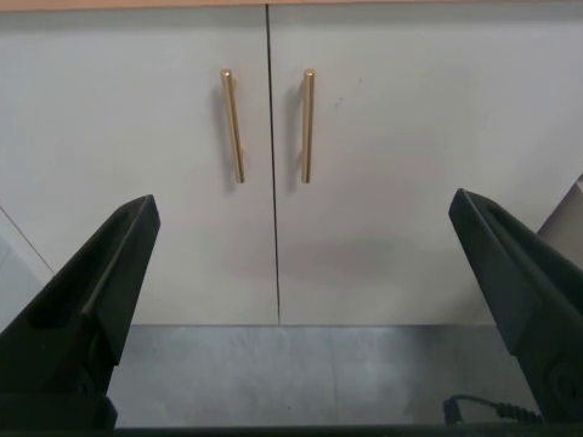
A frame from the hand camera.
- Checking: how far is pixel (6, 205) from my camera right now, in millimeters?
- about 513 mm
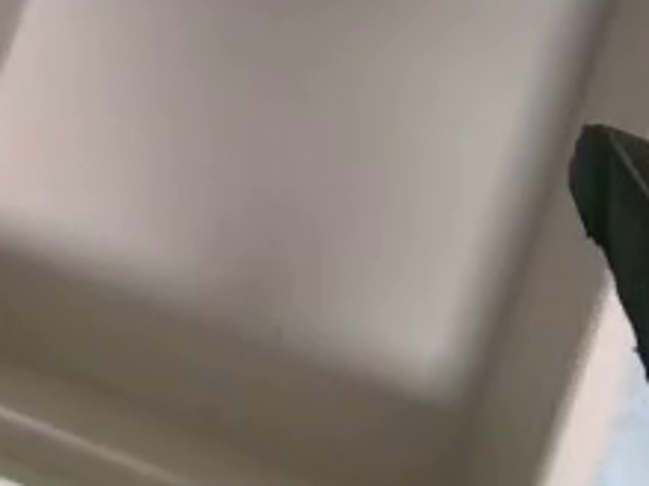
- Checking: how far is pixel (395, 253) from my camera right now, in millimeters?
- about 552 mm
